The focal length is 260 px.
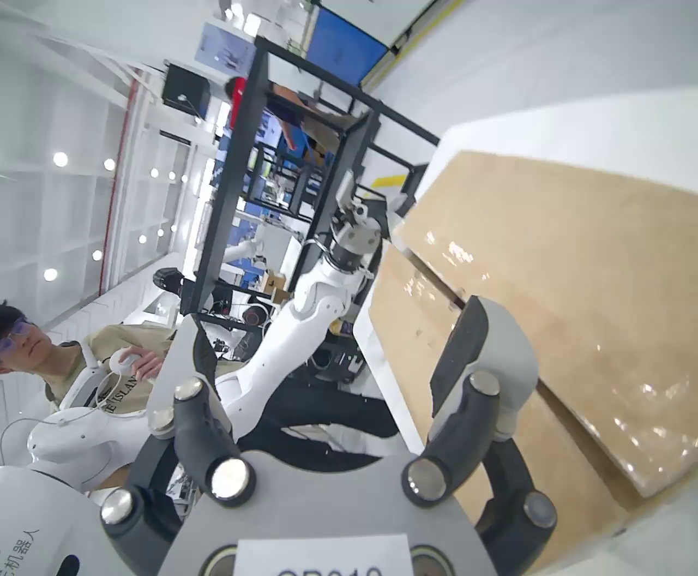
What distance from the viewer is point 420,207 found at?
336mm

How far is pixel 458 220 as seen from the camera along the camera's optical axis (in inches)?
10.54

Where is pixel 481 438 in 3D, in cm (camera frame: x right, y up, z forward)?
(3.9, -4.1, 6.9)

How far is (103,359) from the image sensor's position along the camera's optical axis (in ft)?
2.529

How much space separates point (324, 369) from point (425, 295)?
116.8cm

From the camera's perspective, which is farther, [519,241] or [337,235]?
[337,235]

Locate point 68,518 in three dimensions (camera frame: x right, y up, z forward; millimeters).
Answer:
(-327, -281, 282)

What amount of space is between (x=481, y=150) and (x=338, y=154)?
1.877ft

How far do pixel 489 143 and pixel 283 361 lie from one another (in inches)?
22.44

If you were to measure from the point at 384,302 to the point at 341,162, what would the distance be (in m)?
0.726

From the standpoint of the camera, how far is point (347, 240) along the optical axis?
0.432 meters

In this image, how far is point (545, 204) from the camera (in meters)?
0.188

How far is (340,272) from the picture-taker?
18.25 inches

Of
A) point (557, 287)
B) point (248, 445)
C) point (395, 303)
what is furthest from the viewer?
point (248, 445)

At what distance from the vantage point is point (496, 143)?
45.6cm

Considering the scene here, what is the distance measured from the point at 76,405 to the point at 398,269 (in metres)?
0.948

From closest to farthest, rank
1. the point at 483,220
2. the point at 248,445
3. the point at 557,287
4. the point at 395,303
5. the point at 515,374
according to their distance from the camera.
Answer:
the point at 515,374
the point at 557,287
the point at 483,220
the point at 395,303
the point at 248,445

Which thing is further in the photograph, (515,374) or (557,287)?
(557,287)

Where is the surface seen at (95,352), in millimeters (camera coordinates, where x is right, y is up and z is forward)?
(-736, -199, 773)

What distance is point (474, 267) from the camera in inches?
9.16

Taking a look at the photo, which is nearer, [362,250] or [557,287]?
[557,287]

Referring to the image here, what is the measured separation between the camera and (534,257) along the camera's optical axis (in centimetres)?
18.7

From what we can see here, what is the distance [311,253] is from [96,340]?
2.390 ft
